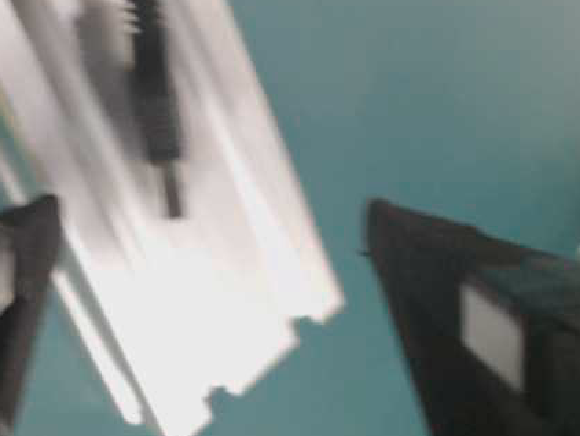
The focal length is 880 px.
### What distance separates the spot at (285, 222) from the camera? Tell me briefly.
The depth is 21.4 centimetres.

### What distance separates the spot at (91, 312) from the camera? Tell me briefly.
The depth is 19.6 centimetres.

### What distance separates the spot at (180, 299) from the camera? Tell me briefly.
The depth is 19.9 centimetres.

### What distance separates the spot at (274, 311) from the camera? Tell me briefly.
The depth is 21.6 centimetres.

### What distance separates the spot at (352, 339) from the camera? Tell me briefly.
The depth is 27.2 centimetres.

